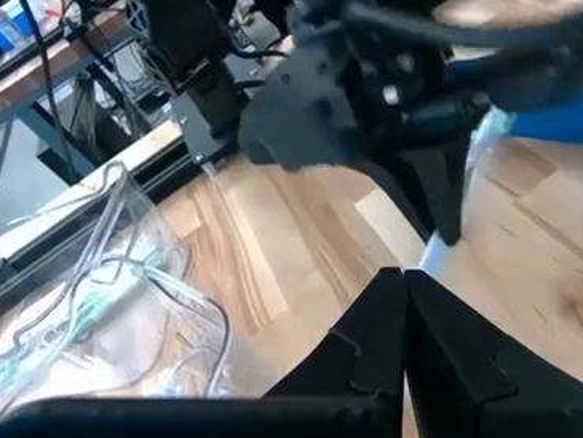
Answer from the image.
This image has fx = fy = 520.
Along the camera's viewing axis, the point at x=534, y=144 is 37.8 cm out.
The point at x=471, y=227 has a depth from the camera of 36.0 cm.
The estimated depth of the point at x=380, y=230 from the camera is 40.5 cm.
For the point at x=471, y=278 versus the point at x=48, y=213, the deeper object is the point at x=48, y=213.
